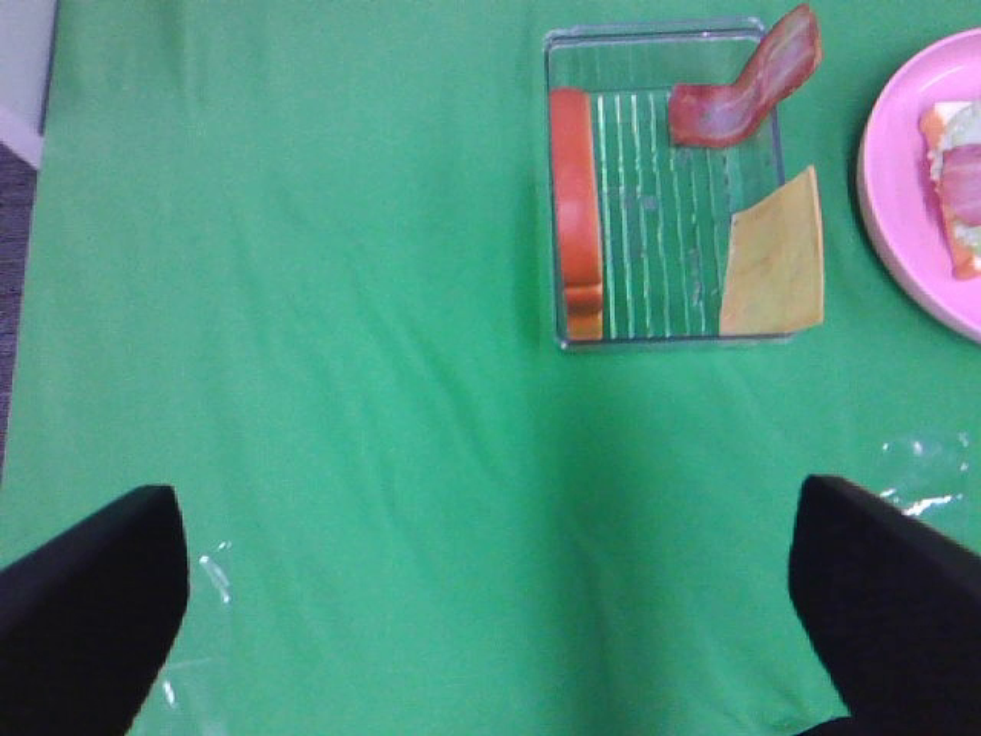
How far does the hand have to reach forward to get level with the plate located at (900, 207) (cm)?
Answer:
36.2 centimetres
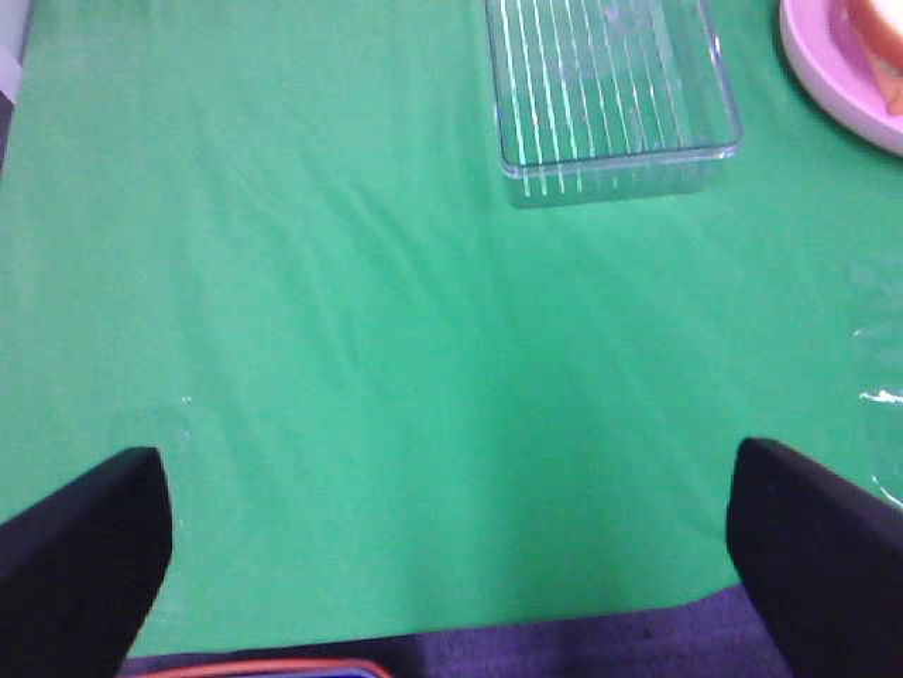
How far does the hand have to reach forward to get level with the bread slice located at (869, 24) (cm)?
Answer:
35.6 centimetres
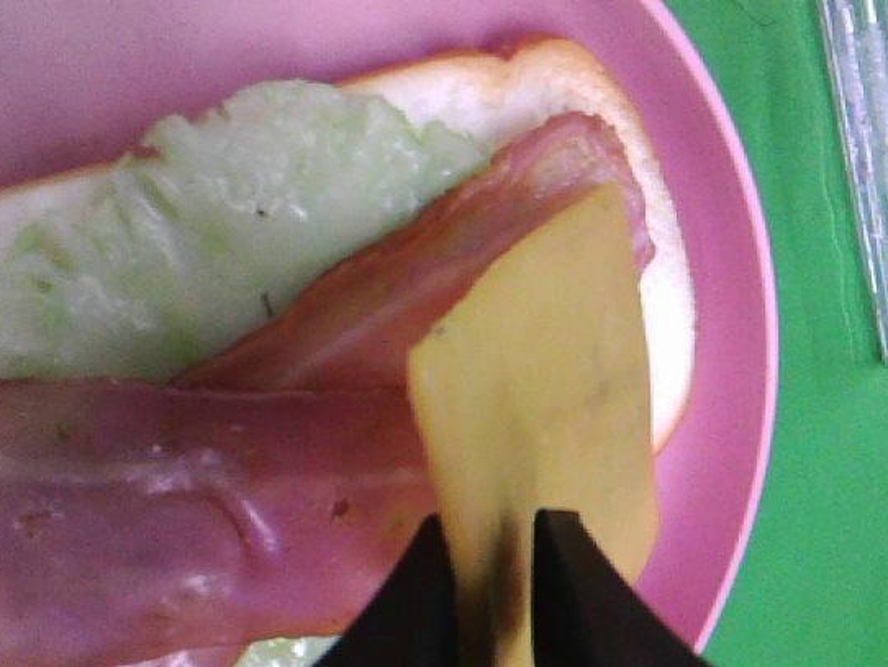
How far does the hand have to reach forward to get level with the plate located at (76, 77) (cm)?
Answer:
3.9 centimetres
